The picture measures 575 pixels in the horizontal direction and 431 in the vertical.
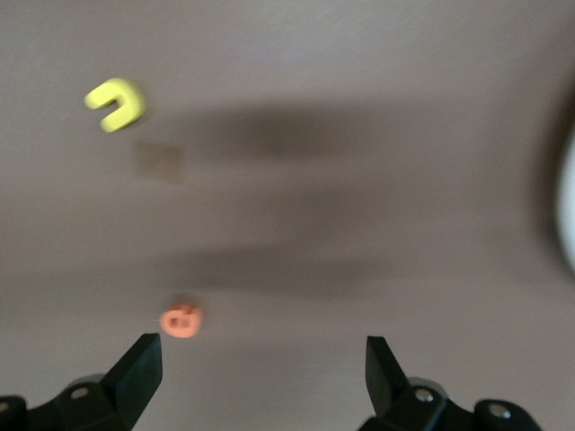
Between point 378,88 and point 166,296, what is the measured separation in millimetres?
197

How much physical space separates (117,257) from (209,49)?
0.15 metres

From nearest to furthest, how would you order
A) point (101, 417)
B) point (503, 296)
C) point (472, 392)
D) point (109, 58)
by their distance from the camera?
point (101, 417) < point (109, 58) < point (503, 296) < point (472, 392)

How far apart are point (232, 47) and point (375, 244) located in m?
0.14

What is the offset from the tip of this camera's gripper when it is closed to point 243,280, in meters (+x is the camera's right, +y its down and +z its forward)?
(-0.021, -0.016, 0.076)

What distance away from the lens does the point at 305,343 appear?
257 millimetres

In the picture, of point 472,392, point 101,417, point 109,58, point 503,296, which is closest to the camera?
point 101,417

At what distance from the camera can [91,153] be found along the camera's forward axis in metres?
0.21

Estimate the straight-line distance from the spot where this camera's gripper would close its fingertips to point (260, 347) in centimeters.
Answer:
10.6

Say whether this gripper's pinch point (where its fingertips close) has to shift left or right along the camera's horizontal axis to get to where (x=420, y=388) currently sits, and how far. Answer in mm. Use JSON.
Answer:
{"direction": "right", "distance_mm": 51}

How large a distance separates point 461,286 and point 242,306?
5.92 inches

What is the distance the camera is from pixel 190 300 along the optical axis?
0.818 feet

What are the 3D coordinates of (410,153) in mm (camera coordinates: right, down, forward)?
(69, -36, 199)

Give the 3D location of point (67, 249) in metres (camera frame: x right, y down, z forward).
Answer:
(-0.154, 0.022, 0.239)

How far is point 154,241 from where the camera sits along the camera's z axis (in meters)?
0.23

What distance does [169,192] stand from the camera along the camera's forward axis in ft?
0.72

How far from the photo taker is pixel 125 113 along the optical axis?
19.3 centimetres

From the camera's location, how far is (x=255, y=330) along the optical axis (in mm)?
256

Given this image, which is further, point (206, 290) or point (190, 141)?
point (206, 290)

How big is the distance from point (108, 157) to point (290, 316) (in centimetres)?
16.0

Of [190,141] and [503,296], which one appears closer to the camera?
[190,141]

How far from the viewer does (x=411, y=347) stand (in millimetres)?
252

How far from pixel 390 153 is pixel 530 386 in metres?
0.21

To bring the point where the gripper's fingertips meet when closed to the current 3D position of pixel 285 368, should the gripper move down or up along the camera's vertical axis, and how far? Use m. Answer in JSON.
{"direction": "down", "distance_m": 0.058}

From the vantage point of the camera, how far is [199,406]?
11.45 inches

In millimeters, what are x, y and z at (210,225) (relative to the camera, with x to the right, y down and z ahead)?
(-51, 6, 225)

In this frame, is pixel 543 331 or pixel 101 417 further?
pixel 543 331
